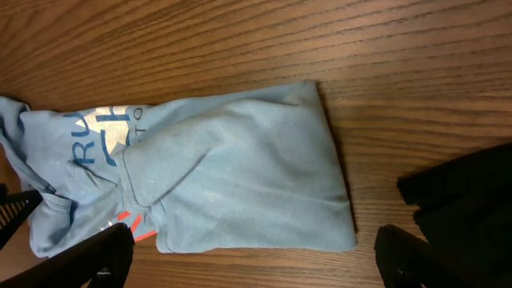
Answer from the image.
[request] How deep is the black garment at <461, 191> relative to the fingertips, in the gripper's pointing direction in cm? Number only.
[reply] 8.9
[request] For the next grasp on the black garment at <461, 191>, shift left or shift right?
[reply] right
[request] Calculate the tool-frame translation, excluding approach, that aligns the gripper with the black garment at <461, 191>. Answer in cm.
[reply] right by 15.4 / down by 4.2
